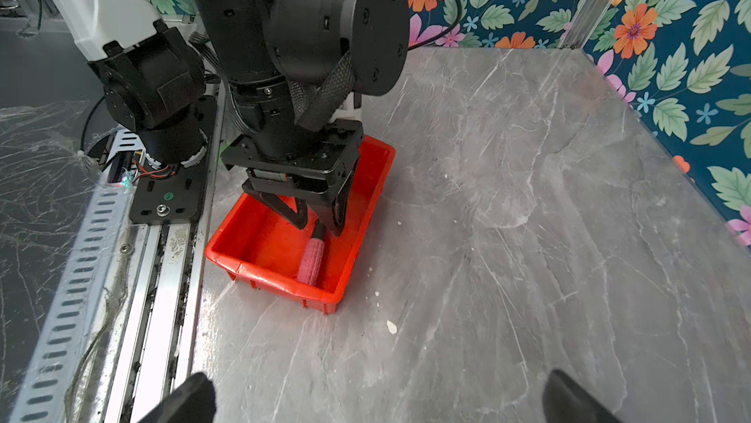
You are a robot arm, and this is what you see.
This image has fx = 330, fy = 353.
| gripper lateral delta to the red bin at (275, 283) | left 8.1 cm |
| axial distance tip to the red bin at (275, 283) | 17.6 cm |
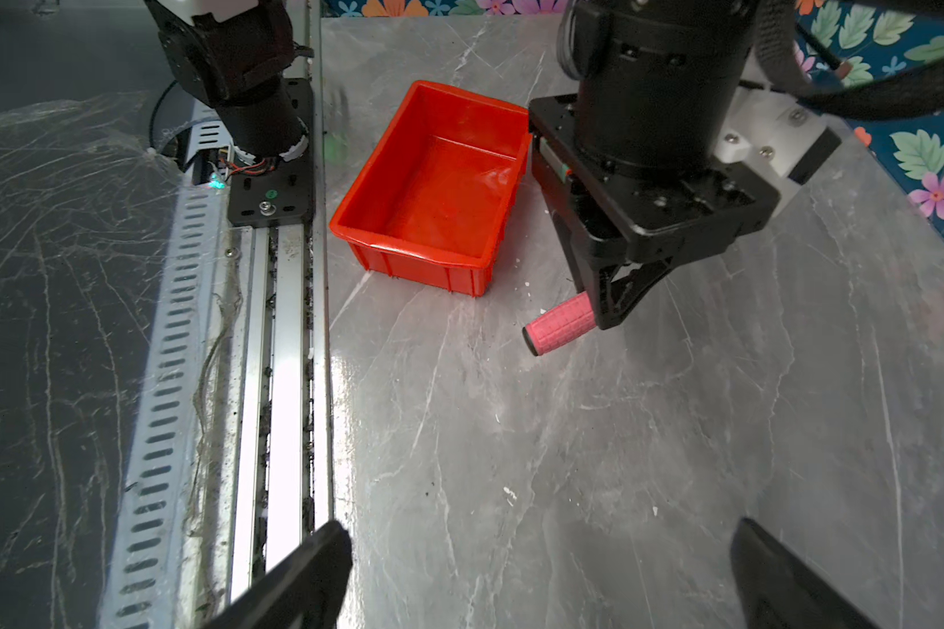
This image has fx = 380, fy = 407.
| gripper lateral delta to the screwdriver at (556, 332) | right 1.6 cm |
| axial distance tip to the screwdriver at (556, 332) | 12.7 cm |
